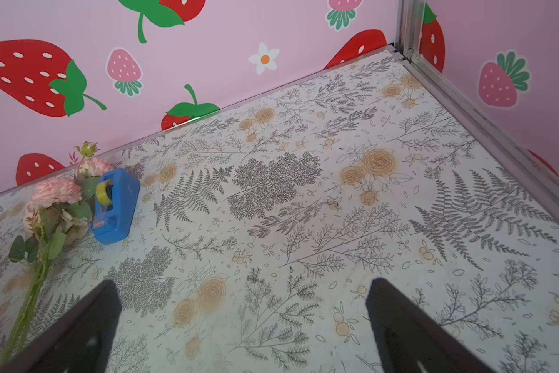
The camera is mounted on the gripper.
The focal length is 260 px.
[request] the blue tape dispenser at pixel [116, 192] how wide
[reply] 66 millimetres
